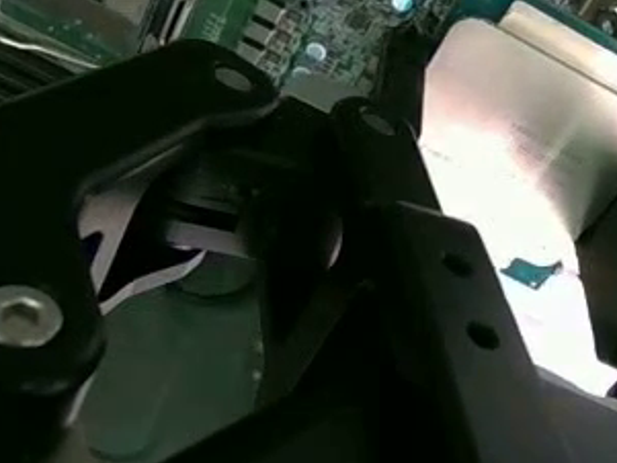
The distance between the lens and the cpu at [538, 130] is 0.140 metres.
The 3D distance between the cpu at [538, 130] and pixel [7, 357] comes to 0.101 metres.
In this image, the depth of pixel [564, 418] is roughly 0.083 metres.
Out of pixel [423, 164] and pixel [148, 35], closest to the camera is pixel [423, 164].
